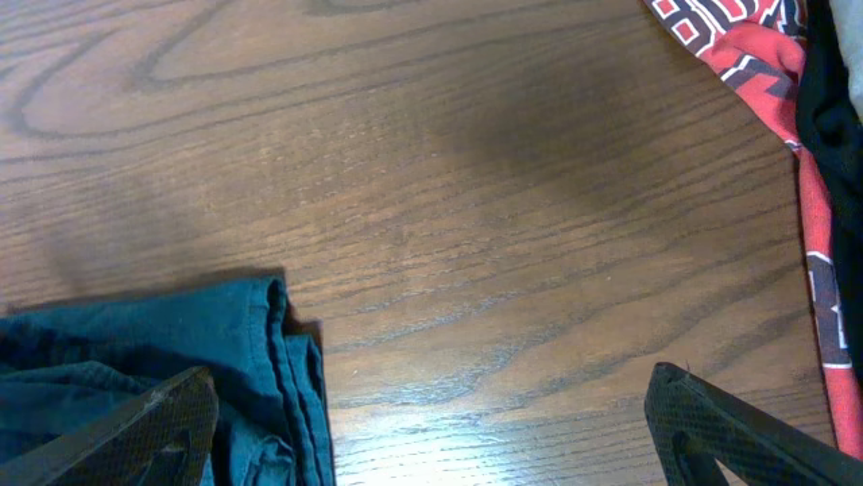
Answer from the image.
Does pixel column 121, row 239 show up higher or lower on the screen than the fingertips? Higher.
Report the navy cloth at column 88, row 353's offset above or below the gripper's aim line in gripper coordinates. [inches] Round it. 4 in down.
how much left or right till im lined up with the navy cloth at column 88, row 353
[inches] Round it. 8 in to the left.
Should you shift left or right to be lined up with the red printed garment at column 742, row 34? Right.
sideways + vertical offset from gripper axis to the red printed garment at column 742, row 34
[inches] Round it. 6 in to the right, 3 in up.
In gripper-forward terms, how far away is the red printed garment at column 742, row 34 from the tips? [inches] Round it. 6 in.
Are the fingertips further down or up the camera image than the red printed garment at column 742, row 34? Down.
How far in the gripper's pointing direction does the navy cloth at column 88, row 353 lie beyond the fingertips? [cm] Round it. 14 cm.
